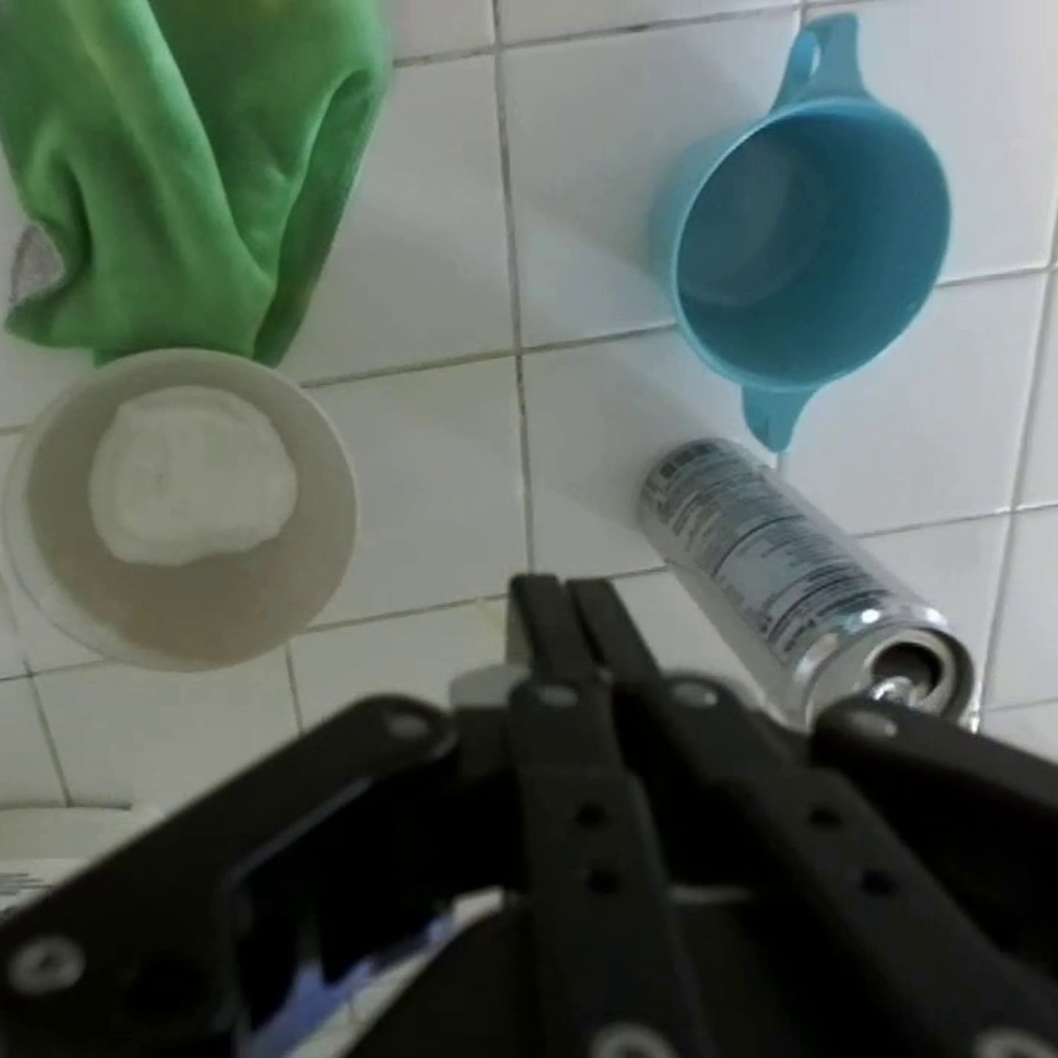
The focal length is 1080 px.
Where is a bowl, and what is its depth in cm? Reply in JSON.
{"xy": [182, 619], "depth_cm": 41.7}
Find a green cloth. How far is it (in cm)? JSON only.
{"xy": [182, 108], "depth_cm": 35.1}
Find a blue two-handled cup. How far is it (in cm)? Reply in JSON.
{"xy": [803, 207], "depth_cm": 41.3}
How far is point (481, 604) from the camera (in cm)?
47.9
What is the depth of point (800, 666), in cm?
33.5
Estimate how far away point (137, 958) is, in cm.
8.6
